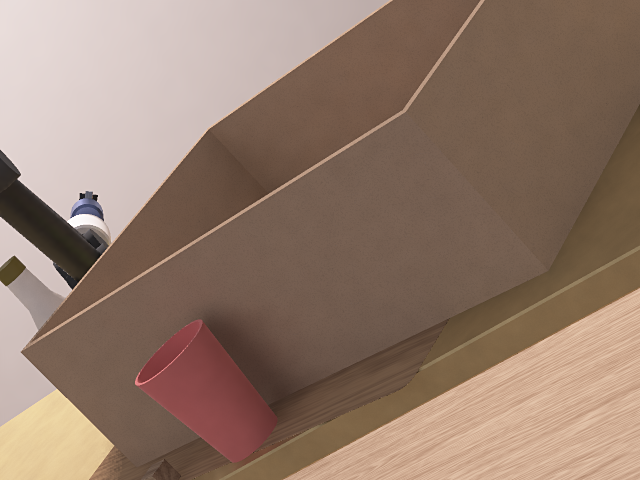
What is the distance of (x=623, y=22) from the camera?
152.2 centimetres

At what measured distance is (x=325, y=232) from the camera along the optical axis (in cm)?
142.0

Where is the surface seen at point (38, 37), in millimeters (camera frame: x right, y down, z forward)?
(-837, -602, 5095)

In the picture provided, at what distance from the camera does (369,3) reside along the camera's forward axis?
5617 millimetres

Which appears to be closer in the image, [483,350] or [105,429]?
[483,350]

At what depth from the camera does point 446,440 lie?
3.716m

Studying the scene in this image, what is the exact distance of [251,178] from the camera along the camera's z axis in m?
1.994

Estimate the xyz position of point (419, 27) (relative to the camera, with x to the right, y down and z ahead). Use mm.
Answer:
(102, -217, 1751)

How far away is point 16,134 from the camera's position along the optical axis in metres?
5.024

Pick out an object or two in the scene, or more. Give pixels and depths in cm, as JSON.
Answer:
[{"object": "cup", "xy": [207, 392], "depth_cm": 149.8}]

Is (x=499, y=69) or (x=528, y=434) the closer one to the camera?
(x=499, y=69)

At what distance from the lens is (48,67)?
5.096 m

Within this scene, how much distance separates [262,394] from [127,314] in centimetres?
14.8

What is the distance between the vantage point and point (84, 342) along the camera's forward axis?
1666 millimetres

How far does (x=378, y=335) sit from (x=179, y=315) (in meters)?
0.207

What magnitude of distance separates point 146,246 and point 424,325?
510 millimetres

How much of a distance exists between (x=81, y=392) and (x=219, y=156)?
37.6 centimetres

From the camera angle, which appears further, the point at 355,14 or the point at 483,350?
the point at 355,14
